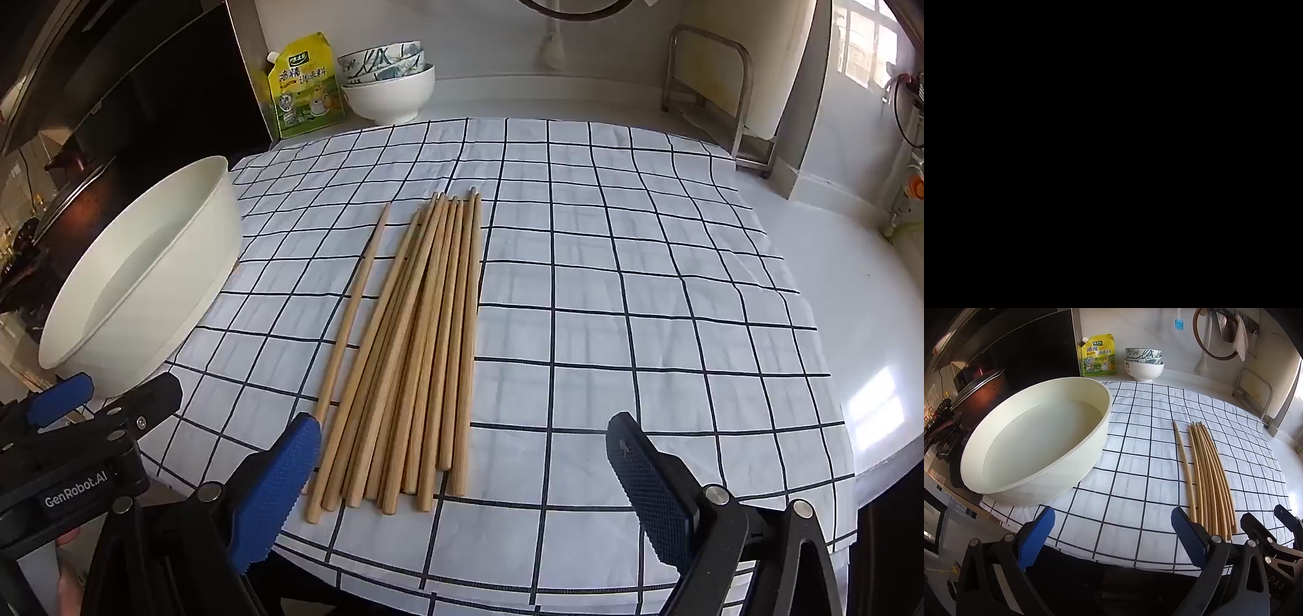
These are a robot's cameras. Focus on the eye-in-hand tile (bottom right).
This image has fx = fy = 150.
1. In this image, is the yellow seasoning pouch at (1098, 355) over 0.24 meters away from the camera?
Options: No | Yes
Yes
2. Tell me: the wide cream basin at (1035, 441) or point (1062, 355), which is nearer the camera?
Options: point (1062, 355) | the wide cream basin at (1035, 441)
the wide cream basin at (1035, 441)
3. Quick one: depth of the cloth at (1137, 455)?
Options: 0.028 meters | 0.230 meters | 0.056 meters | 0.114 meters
0.230 meters
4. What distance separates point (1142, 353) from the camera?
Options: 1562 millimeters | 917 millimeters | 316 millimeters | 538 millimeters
316 millimeters
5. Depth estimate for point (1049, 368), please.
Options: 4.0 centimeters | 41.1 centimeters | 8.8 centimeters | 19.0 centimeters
41.1 centimeters
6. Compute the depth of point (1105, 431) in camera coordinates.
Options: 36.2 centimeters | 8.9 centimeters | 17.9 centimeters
17.9 centimeters
